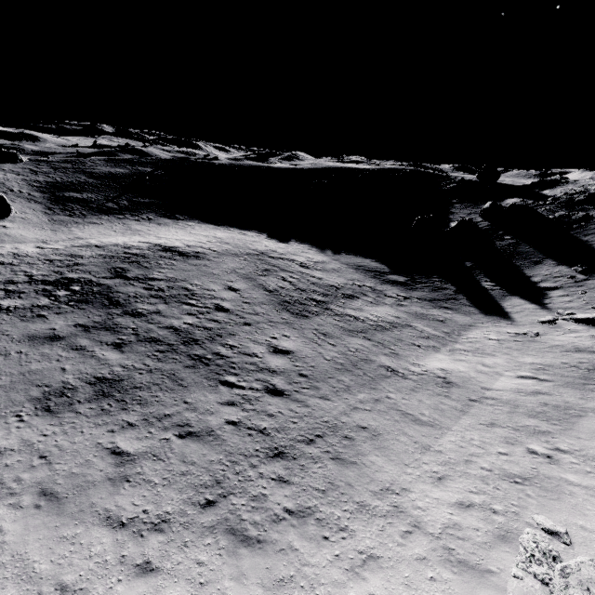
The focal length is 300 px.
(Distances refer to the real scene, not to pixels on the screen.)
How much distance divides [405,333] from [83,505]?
59.3 ft

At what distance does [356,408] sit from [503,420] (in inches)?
250

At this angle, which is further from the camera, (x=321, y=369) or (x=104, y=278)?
(x=104, y=278)

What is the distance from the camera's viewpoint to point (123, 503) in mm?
8812

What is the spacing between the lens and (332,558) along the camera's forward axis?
26.2 feet

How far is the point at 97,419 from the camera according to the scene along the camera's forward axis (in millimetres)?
11375

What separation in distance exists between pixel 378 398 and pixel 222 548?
875 cm

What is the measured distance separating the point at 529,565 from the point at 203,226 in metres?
39.9

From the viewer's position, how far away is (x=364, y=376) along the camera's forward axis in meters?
15.6

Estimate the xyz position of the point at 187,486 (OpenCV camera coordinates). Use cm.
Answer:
(-351, 603, 948)

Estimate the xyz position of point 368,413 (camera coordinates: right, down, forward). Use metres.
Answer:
(3.17, 5.15, 13.24)

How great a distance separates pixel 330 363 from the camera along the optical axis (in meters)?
16.1

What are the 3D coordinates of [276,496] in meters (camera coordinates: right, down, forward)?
(-0.66, 6.33, 9.45)

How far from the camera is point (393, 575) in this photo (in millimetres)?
7582

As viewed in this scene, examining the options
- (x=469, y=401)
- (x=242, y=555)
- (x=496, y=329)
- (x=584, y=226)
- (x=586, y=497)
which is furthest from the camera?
(x=584, y=226)

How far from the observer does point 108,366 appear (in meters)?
14.0

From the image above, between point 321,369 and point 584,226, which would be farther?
point 584,226

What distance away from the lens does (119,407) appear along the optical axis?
12.0 metres

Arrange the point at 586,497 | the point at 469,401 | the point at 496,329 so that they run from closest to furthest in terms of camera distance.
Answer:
the point at 586,497 < the point at 469,401 < the point at 496,329

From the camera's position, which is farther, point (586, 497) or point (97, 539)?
point (586, 497)

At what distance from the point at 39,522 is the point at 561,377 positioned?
862 inches

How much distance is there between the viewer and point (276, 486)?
9.76m

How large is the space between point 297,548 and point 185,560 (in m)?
2.95
